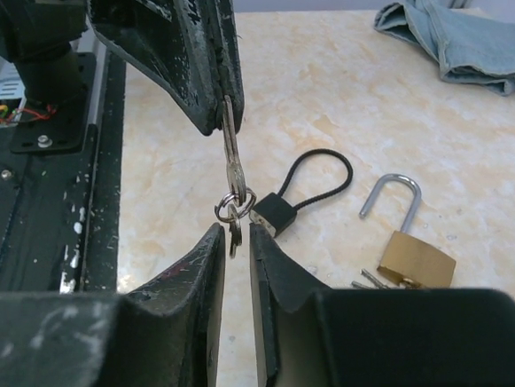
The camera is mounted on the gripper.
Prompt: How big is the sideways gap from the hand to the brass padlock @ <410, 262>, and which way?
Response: Maybe 14.2 centimetres right.

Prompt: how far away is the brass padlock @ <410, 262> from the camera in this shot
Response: 29.3 centimetres, roughly.

